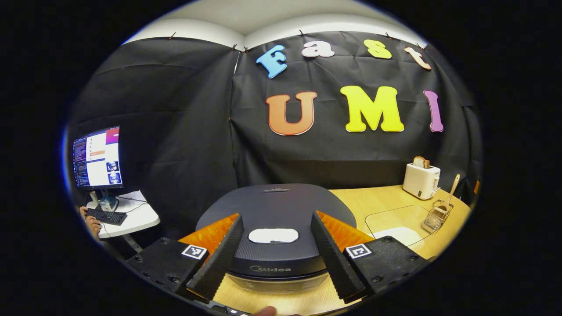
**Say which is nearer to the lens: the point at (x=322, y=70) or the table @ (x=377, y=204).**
table @ (x=377, y=204)

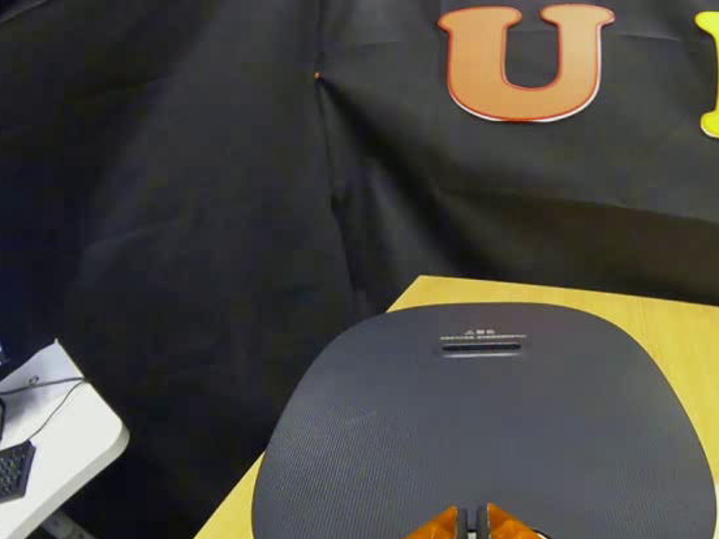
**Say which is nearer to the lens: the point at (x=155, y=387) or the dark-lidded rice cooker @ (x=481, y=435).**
dark-lidded rice cooker @ (x=481, y=435)

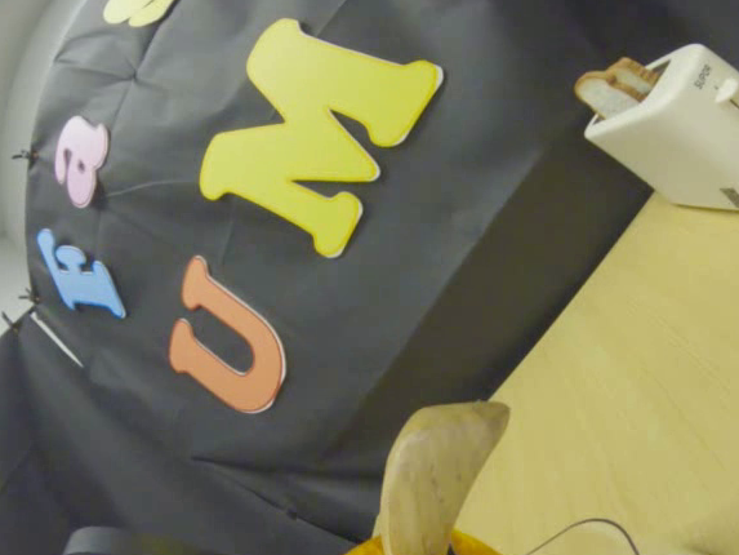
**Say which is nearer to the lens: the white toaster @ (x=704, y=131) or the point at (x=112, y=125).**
white toaster @ (x=704, y=131)

